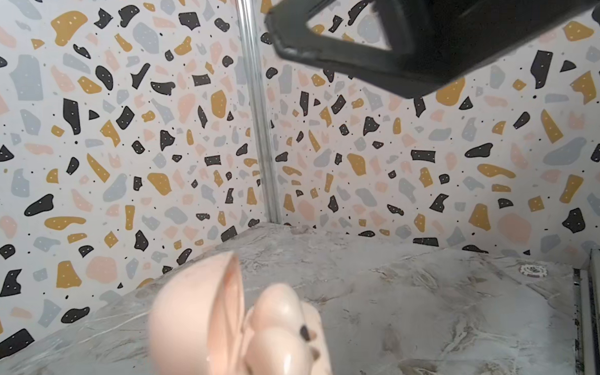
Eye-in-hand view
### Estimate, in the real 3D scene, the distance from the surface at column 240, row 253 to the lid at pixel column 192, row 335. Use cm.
76.5 centimetres

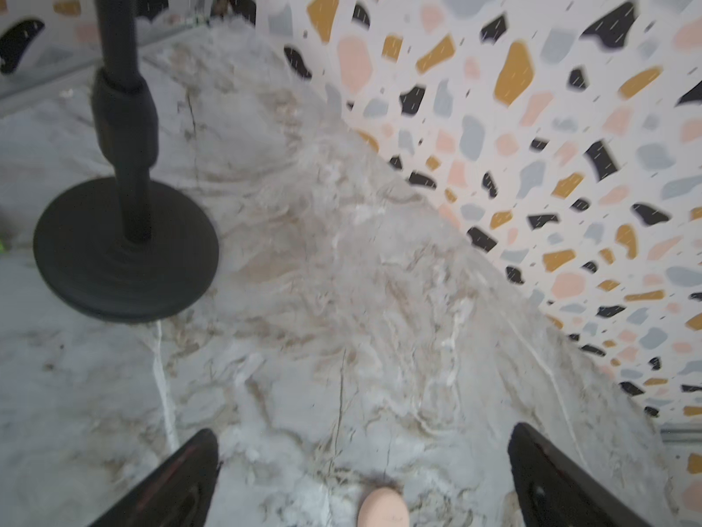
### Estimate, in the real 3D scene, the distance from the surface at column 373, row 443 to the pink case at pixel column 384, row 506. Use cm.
4.9 centimetres

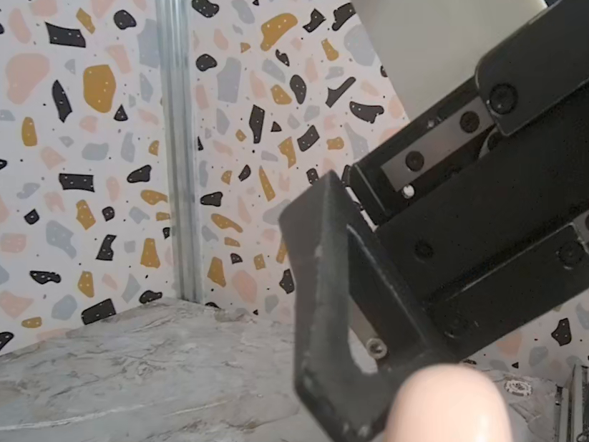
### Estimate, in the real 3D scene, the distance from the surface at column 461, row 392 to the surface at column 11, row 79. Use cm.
81.2 centimetres

